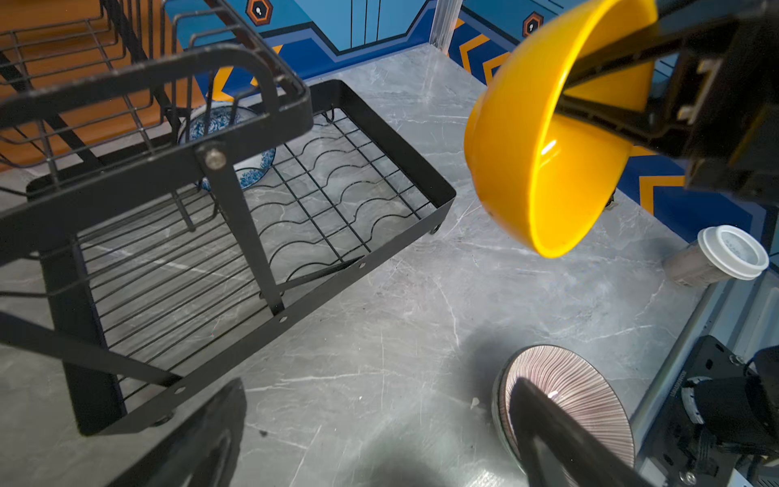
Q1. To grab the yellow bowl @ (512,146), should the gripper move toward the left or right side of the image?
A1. Right.

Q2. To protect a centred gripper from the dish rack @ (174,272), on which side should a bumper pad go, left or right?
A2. Left.

